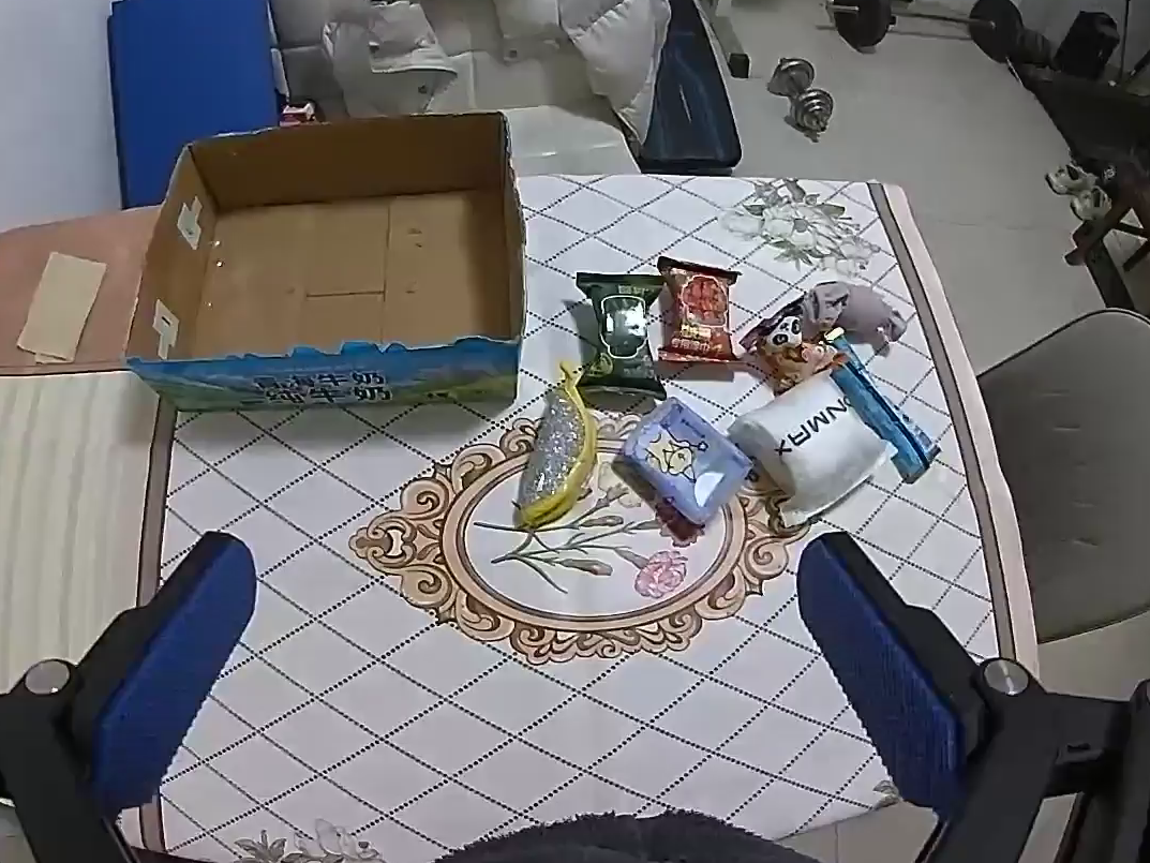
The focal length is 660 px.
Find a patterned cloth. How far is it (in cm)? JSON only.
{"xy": [576, 667], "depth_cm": 45.6}
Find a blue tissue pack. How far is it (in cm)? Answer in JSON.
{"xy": [683, 458], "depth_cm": 51.2}
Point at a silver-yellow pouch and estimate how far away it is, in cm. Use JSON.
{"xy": [556, 447], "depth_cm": 51.0}
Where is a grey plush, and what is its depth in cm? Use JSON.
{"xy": [860, 310], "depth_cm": 57.8}
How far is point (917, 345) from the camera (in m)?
0.599
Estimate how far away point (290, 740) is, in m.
0.416
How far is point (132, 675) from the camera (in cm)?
7.1
